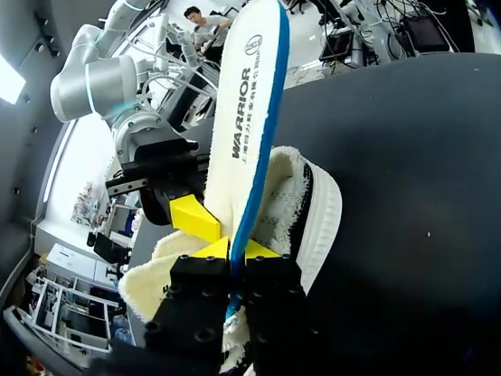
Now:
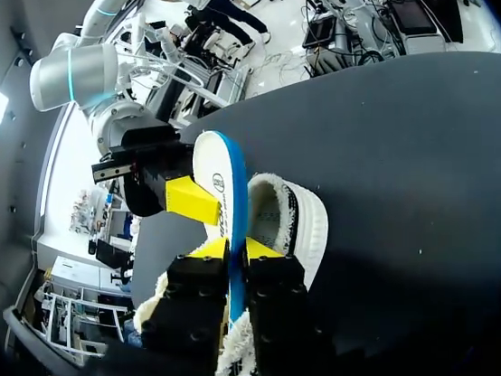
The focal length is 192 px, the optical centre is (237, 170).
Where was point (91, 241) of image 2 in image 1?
[91, 234]
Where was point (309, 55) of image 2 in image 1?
[325, 68]
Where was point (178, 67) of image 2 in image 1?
[196, 72]
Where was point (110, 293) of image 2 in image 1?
[104, 287]
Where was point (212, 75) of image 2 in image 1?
hidden
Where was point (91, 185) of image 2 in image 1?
[99, 180]
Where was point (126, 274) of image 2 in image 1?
[121, 269]
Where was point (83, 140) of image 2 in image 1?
[97, 134]
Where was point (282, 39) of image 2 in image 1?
[301, 52]
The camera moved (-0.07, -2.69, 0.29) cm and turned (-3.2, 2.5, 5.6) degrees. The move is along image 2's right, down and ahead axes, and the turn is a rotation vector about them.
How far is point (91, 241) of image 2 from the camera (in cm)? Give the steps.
Same point in image 1: (91, 234)
Lens distortion: too large to triangulate
Depth ≈ 254.0 cm
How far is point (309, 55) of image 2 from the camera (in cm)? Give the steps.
Same point in image 1: (325, 68)
Lens distortion: too large to triangulate
Depth ≈ 81.8 cm
